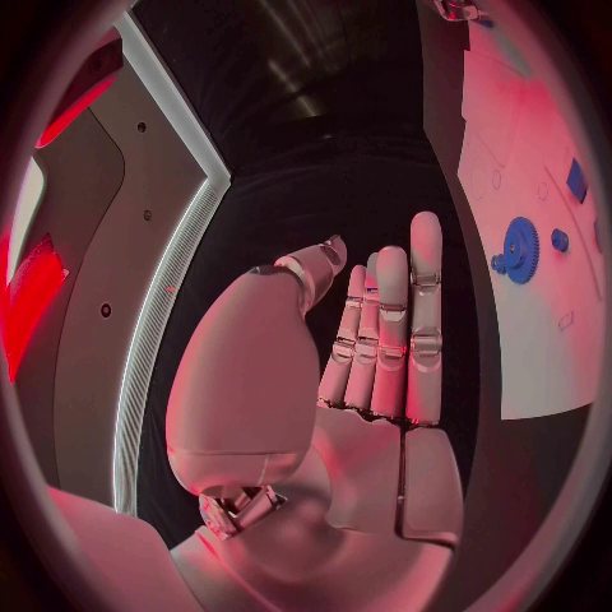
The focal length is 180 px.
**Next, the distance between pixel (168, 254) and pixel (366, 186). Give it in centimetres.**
About 160.6 cm

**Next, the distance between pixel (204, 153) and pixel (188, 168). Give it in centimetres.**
About 24.2 cm

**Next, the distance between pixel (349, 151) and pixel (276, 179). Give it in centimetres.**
About 57.5 cm

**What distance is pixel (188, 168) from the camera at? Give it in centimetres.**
About 134.2 cm

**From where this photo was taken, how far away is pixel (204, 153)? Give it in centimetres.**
About 142.5 cm

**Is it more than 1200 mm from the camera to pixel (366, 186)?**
No

